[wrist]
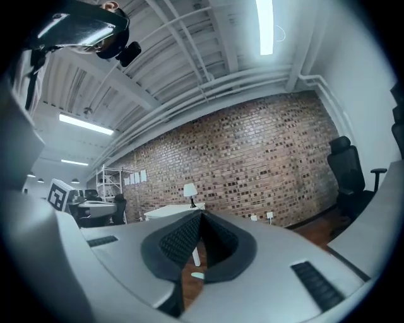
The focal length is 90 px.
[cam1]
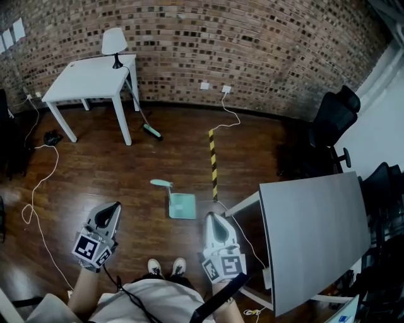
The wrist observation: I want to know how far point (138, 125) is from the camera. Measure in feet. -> 5.8 feet
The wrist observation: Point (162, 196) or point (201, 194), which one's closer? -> Point (201, 194)
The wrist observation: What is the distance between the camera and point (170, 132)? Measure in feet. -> 6.5 feet
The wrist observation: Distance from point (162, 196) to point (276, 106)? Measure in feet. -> 9.2 feet
